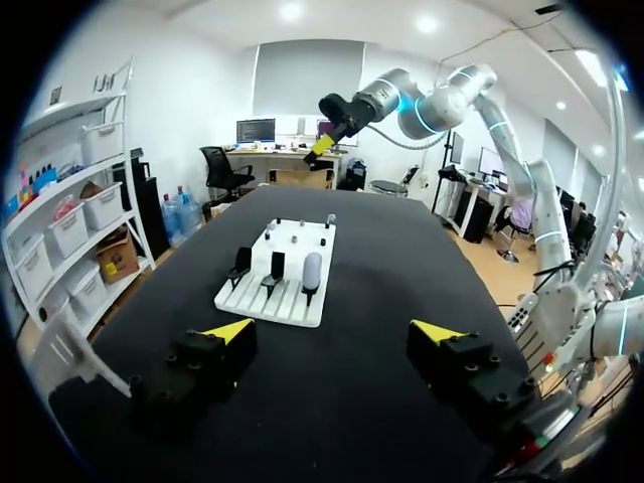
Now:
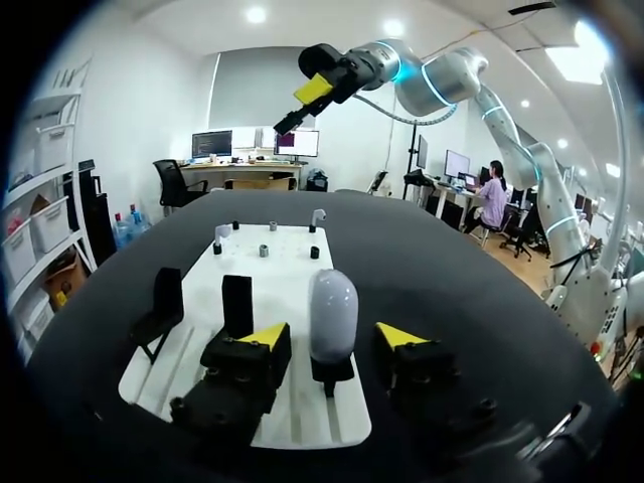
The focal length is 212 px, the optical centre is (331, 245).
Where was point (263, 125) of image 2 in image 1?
[305, 114]
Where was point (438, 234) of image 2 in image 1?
[424, 235]
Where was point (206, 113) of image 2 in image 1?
[250, 100]
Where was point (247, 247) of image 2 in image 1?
[284, 236]
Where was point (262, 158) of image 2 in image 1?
[304, 145]
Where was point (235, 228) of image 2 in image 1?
[278, 223]
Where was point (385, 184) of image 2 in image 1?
[422, 176]
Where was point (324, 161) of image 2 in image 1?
[364, 151]
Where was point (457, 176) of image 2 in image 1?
[491, 174]
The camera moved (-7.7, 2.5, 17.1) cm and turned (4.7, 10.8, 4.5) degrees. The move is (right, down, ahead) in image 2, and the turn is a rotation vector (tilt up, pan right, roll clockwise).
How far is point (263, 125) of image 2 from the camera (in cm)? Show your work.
Match in image 1: (305, 114)
Lens distortion: too large to triangulate
Depth by eye: about 243.1 cm
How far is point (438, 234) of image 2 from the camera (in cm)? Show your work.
Match in image 1: (424, 235)
Lens distortion: too large to triangulate
Depth by eye: about 40.4 cm
